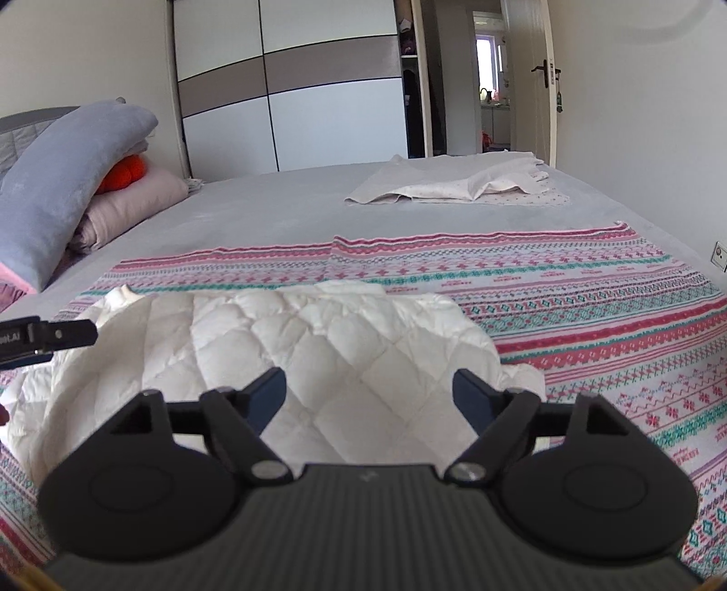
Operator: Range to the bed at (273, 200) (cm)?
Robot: 92.0 centimeters
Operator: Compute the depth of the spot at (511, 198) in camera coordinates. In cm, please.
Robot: 72.8 centimeters
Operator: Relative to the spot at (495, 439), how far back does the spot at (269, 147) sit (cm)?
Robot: 194.0 centimeters
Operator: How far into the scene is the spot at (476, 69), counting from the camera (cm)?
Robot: 293.4 centimeters
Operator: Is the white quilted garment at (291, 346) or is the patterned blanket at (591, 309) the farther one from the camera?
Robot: The patterned blanket
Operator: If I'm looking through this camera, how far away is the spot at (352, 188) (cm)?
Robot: 92.6 centimeters
